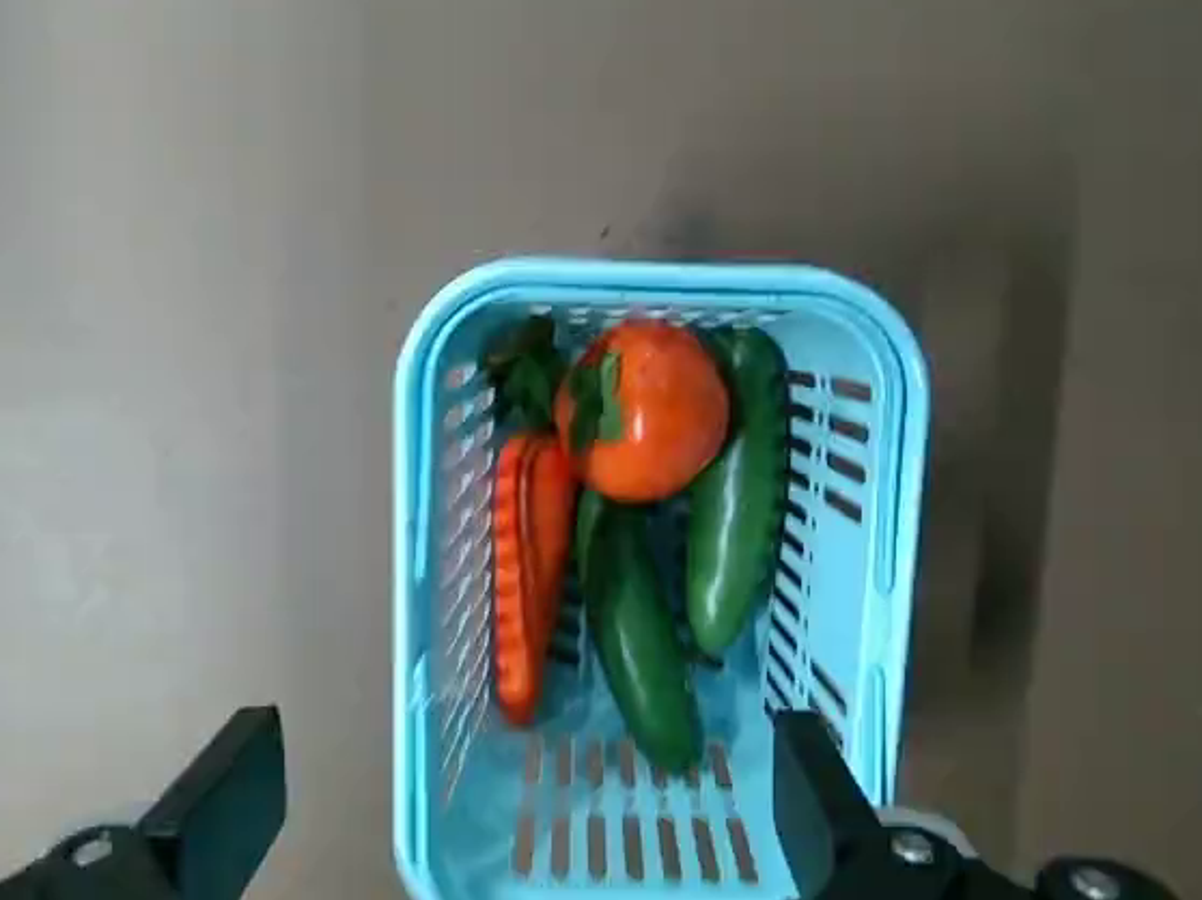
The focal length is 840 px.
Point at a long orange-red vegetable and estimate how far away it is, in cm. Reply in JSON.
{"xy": [528, 552], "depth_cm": 42.8}
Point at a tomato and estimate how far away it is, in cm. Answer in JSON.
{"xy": [647, 410], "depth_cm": 37.6}
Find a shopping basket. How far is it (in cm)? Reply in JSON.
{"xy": [879, 552], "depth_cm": 32.7}
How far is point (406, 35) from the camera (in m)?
0.431
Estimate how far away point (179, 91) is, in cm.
43.6
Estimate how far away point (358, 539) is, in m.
0.470
